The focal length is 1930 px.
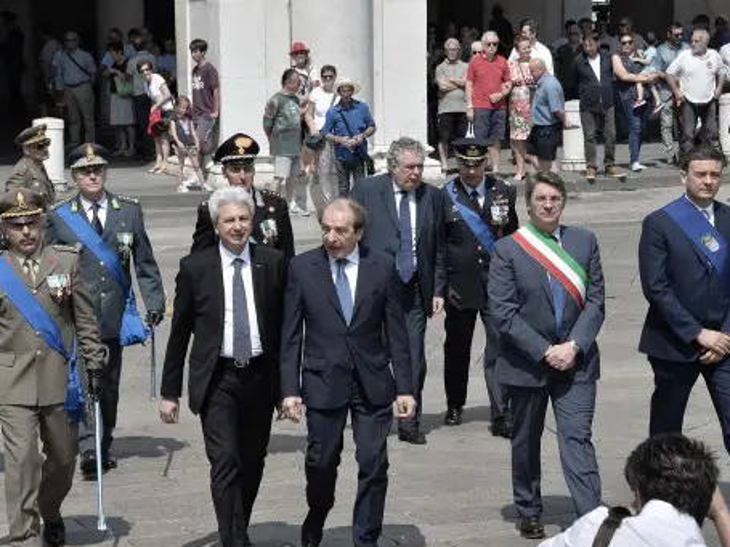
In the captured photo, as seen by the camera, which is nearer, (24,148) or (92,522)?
(92,522)

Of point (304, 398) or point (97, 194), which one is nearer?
point (304, 398)

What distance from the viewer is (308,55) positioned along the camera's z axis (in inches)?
844

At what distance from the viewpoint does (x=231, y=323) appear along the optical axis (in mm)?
8683

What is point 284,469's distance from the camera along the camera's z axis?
35.1 ft

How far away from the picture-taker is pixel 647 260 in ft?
30.1

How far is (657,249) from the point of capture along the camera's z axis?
916 cm

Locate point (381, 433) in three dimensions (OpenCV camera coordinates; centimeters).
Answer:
(7, 72, 869)

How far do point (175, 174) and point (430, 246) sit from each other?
490 inches

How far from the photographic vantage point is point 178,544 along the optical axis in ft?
30.3

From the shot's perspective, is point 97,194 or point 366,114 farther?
point 366,114

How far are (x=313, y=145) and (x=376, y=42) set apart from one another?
3.78 meters

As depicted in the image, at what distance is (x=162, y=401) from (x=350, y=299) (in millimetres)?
969

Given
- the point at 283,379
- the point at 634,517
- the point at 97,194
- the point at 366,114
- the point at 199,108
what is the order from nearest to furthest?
the point at 634,517 → the point at 283,379 → the point at 97,194 → the point at 366,114 → the point at 199,108

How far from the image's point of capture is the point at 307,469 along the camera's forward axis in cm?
885

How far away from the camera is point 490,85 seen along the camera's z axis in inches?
867

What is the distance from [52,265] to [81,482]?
1923mm

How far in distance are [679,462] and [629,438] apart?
5715 mm

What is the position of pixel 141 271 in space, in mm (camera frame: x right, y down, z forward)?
(-1228, -9, 10634)

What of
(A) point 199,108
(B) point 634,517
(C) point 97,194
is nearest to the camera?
(B) point 634,517

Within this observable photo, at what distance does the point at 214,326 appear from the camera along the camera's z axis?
28.5ft

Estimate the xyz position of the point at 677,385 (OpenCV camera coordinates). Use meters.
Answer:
(1.49, 0.53, 9.23)

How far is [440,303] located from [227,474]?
302cm
